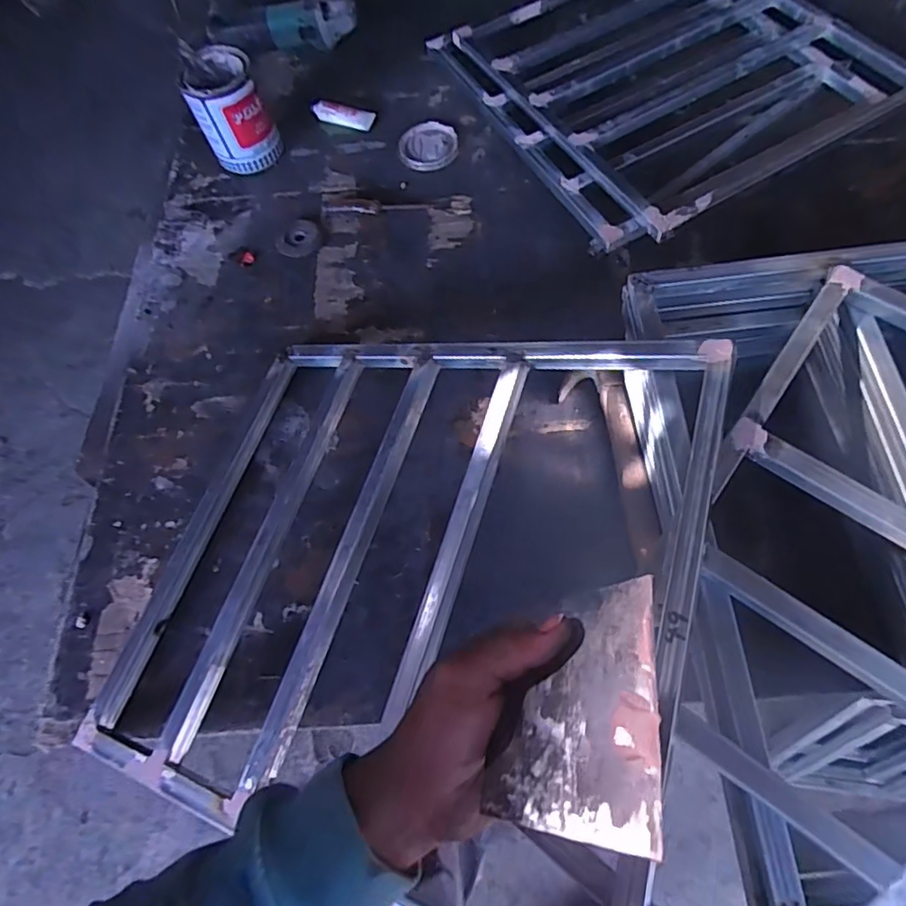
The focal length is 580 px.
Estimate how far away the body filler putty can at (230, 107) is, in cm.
86.5
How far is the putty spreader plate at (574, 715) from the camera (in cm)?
28.8
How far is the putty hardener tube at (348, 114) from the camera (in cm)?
93.1
